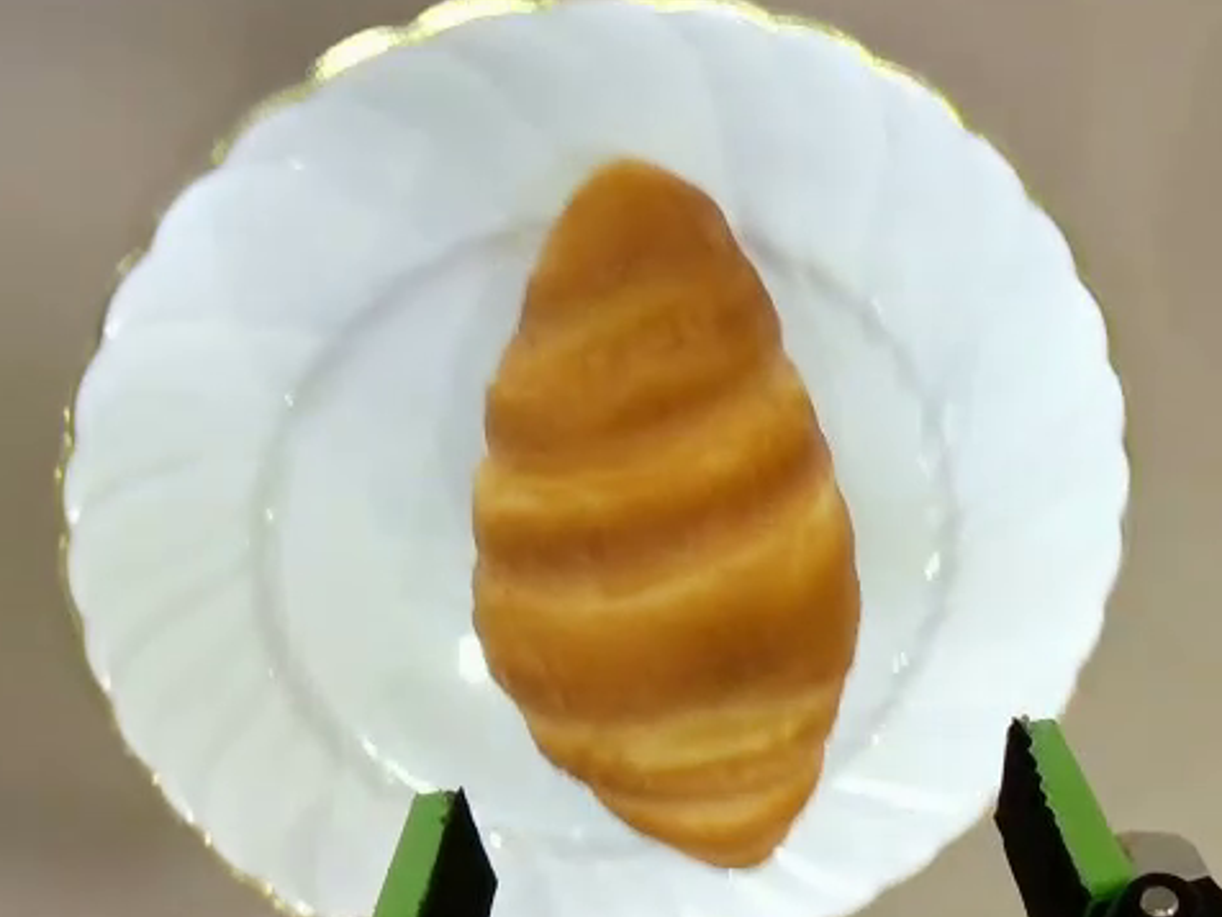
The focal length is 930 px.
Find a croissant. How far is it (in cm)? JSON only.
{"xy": [663, 576], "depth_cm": 14.3}
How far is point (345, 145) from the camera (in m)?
0.138
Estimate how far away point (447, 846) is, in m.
0.118
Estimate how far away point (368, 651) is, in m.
0.186
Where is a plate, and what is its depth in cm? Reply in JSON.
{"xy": [275, 448], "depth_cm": 16.2}
